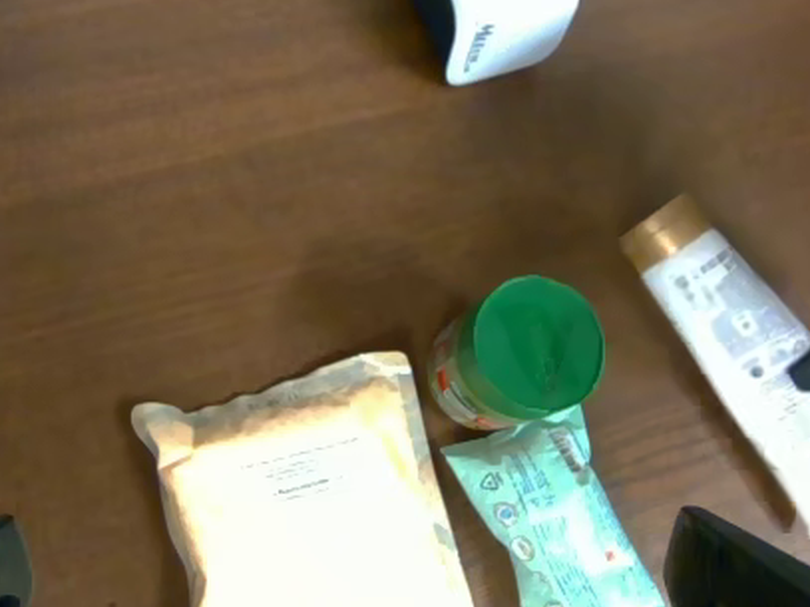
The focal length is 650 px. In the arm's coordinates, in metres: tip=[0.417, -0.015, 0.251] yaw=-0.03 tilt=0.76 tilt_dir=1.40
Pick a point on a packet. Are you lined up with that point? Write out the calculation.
Packet: pixel (303, 500)
Where the gripper would land if it went straight down: (284, 524)
Error right in the image: about 0.009 m
Error up in the image: about 0.012 m
Image right, in the arm's axes = (cos(yaw), sin(yaw)) = (cos(-0.03), sin(-0.03)) = (1.000, -0.030)
Image up, in the arm's axes = (-sin(yaw), cos(yaw)) = (0.030, 1.000)
Move = error right * image right + error up * image up = 0.009 * (1.000, -0.030) + 0.012 * (0.030, 1.000) = (0.009, 0.012) m
Target = tip + move = (0.417, -0.015) + (0.009, 0.012) = (0.426, -0.003) m
Length of the move = sqrt(0.009^2 + 0.012^2) = 0.015 m
Lined up (within 0.02 m)? 0.015 < 0.02, so yes
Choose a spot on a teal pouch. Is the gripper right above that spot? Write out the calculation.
Teal pouch: pixel (592, 600)
Where the gripper would land if it went straight down: (284, 524)
Error right in the image: about 0.153 m
Error up in the image: about -0.034 m
Image right, in the arm's axes = (cos(yaw), sin(yaw)) = (cos(-0.03), sin(-0.03)) = (1.000, -0.030)
Image up, in the arm's axes = (-sin(yaw), cos(yaw)) = (0.030, 1.000)
Move = error right * image right + error up * image up = 0.153 * (1.000, -0.030) + (-0.034) * (0.030, 1.000) = (0.152, -0.039) m
Target = tip + move = (0.417, -0.015) + (0.152, -0.039) = (0.569, -0.054) m
Length of the move = sqrt(0.152^2 + (-0.039)^2) = 0.157 m
Lined up (within 0.02 m)? 0.157 >= 0.02, so no
